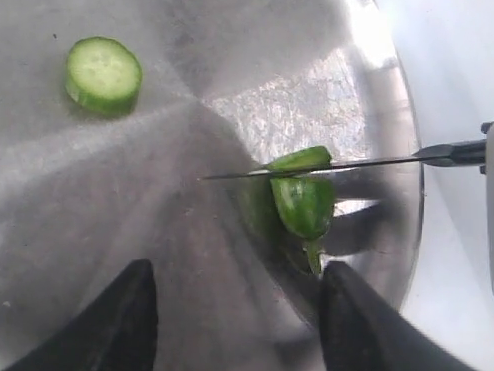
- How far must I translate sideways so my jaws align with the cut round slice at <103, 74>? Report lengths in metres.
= left by 0.04
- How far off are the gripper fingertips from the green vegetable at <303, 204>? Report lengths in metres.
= 0.07
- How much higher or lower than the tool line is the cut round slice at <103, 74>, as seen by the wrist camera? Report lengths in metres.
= up by 0.04
